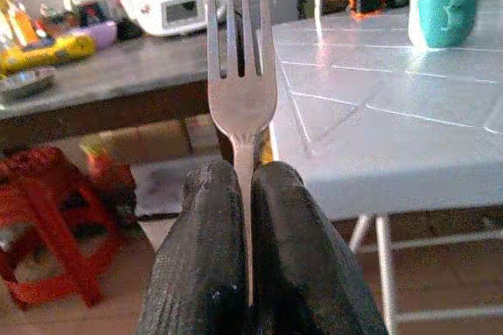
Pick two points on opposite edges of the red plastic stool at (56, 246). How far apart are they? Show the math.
True span ≈ 49.1 cm
Edge pixels: (11, 156), (83, 299)
Span in the image = √((83 − 11)² + (299 − 156)²) = 160 px
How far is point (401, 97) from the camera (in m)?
0.35
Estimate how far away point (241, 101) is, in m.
0.12
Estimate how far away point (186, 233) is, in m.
0.07
